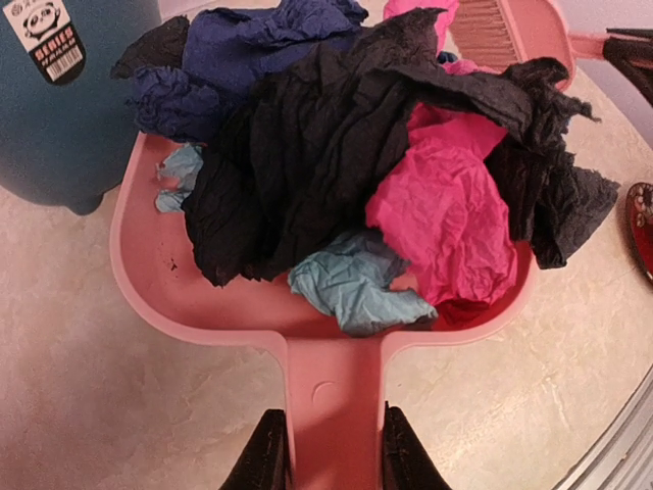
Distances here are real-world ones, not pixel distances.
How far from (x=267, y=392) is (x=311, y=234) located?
0.625 ft

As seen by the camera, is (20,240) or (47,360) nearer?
(47,360)

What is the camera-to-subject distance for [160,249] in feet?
0.385

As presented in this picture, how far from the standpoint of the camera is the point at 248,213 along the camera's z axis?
0.096 metres

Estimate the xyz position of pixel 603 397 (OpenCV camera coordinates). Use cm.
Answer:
(25.4, 14.0, 24.3)

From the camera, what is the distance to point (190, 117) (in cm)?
9.7

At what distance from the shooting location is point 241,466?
0.214ft

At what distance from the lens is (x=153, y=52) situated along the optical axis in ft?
0.323

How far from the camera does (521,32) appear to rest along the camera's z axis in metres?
0.219

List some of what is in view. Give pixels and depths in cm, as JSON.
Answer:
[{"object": "pale pink dustpan", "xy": [204, 306], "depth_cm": 11.5}]

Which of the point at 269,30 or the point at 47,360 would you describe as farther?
the point at 47,360

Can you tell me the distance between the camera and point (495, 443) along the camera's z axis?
0.752ft

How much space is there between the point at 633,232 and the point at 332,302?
0.405m

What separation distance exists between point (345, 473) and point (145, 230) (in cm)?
9.4

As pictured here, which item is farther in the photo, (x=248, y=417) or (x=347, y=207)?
(x=248, y=417)

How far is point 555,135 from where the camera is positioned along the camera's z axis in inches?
2.84

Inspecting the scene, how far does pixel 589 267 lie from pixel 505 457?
20.2cm

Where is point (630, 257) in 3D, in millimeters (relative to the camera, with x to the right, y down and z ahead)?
(339, 14, 304)
